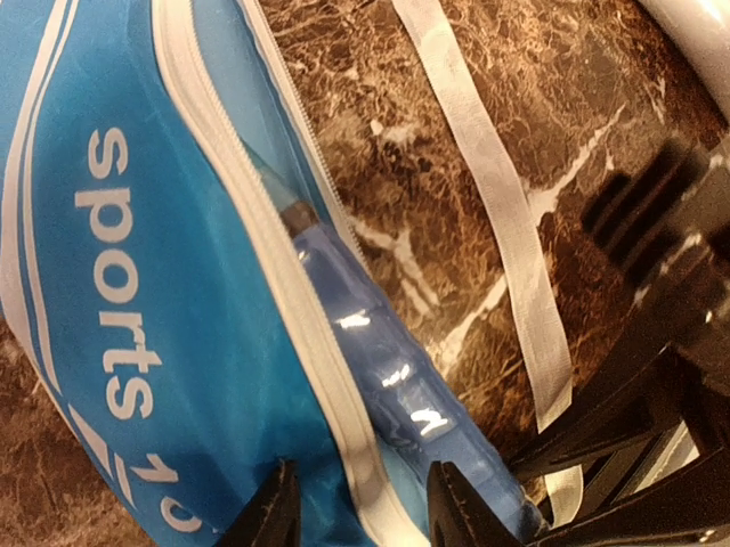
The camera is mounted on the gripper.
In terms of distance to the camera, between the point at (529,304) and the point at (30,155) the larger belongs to the point at (529,304).
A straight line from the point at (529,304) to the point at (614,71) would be 15.5 centimeters long.
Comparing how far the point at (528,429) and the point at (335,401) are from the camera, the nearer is the point at (335,401).
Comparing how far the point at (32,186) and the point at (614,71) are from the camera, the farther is the point at (614,71).
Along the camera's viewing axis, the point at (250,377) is 9.1 centimeters out.
